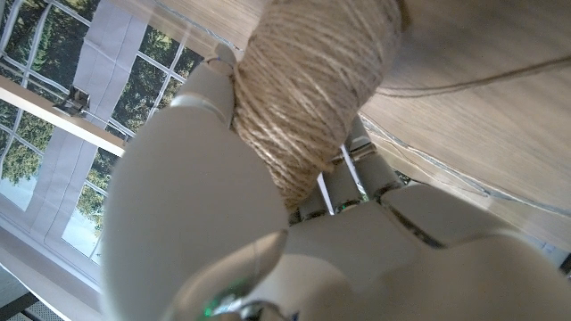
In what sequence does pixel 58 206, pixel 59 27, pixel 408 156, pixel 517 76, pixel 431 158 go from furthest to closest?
pixel 58 206, pixel 59 27, pixel 408 156, pixel 431 158, pixel 517 76

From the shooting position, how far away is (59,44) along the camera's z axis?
1.917 ft

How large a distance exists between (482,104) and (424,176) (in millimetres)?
339

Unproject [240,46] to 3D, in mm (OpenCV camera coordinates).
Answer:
(-55, -147, 267)

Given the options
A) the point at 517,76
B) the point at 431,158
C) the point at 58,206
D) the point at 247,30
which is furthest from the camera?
the point at 58,206

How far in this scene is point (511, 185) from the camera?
7.86 inches

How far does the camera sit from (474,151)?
0.174 m

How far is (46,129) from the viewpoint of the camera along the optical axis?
0.619 meters

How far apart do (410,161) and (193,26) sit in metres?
0.414

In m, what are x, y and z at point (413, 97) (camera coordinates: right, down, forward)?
(0.099, -0.046, 0.148)

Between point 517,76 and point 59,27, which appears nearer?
point 517,76

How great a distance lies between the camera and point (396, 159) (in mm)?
399

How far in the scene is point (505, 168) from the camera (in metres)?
0.172

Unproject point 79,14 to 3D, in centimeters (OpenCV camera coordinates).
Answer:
(-58.0, -40.0, 57.3)

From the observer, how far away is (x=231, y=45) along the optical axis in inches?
11.12

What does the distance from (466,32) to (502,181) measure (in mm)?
205

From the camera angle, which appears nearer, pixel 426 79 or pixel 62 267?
pixel 426 79

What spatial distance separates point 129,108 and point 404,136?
69.8 centimetres

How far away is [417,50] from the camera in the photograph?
0.102 meters

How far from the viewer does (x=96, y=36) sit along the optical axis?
57.6 cm

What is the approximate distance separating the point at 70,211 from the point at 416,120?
93.2 cm

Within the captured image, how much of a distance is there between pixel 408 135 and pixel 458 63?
0.476ft
